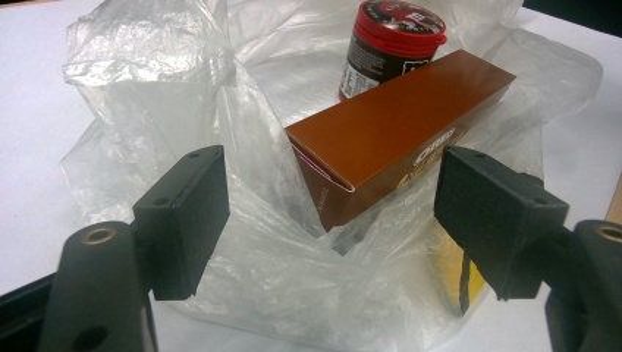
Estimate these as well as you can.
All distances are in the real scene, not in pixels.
Measure how far the spot at x=512, y=239 and the spot at x=276, y=96 are from each other.
22.7 centimetres.
What distance is the spot at x=192, y=279 from the camera at?
8.2 centimetres.
Say which is more distant from the camera: the spot at x=276, y=96 or the spot at x=512, y=239.
The spot at x=276, y=96.
Out of the spot at x=503, y=283 and the spot at x=244, y=140, which one is the farther away?
The spot at x=244, y=140.
Estimate depth: the spot at x=248, y=104.
15.3 centimetres.
